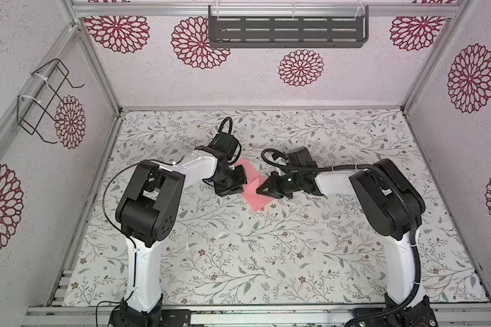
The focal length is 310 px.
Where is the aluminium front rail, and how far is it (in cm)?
(43, 326), 76.6 cm
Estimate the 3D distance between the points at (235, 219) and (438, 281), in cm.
57.9
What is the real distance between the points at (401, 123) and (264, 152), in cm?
61.9
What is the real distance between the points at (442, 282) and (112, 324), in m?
0.86
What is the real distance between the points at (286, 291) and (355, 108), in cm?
76.6
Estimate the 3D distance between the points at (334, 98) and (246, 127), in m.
0.39
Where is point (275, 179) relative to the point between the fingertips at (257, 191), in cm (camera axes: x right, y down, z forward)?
4.9, -5.0, -8.3
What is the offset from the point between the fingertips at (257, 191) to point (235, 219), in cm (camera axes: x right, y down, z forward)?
-7.0, 7.7, -6.0
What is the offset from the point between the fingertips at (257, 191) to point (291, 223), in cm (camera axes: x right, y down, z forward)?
9.9, 8.7, -6.8
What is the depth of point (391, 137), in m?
1.16
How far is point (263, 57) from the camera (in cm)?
111.3
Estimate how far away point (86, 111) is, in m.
1.06
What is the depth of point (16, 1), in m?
0.74
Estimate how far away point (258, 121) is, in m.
1.20
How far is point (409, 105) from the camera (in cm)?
124.6
